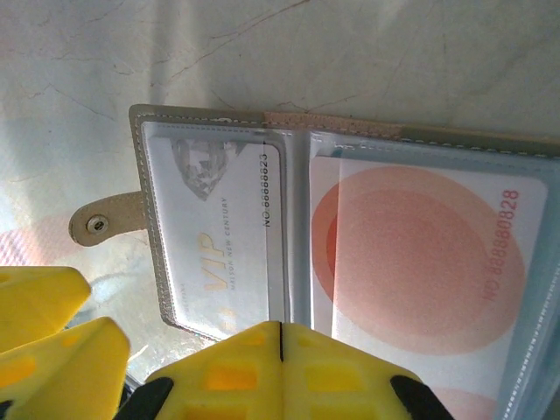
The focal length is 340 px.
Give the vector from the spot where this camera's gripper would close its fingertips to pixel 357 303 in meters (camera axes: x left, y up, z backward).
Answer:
(-0.024, 0.006, -0.014)

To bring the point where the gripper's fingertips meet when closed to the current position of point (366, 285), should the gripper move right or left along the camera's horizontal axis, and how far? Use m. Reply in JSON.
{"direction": "right", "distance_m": 0.025}

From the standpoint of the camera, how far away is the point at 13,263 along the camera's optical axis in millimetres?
393

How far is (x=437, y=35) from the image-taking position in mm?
77

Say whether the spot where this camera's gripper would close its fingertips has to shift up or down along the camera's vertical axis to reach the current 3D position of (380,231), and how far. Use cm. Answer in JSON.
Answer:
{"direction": "up", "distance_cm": 3.0}

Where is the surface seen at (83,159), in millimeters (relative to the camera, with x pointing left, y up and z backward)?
(112, 30, -200)

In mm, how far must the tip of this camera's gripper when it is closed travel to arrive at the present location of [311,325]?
34

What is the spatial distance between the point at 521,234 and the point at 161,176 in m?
0.114

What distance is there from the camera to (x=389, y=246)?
3.68 inches

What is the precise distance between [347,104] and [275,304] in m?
0.077

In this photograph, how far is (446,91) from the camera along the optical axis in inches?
3.16

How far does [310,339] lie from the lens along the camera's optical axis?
79mm

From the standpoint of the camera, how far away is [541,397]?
0.298 feet

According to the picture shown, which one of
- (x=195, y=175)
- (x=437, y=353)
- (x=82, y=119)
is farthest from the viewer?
(x=82, y=119)

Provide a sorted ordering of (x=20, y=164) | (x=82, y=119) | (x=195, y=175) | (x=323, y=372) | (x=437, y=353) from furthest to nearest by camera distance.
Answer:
(x=20, y=164), (x=82, y=119), (x=195, y=175), (x=437, y=353), (x=323, y=372)

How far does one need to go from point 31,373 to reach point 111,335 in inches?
0.90

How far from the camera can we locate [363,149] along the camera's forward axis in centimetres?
9.3

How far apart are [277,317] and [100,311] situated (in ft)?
0.680

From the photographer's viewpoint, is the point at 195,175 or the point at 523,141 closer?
the point at 523,141

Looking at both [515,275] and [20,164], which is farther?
[20,164]

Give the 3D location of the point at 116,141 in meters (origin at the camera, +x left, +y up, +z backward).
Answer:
(0.080, 0.035, -0.171)

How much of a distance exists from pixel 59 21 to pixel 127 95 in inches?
2.14

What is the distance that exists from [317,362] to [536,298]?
0.057m

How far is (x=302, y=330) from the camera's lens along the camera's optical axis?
84 mm

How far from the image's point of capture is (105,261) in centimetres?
23.5

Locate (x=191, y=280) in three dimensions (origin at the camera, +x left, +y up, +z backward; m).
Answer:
(0.036, -0.030, -0.148)
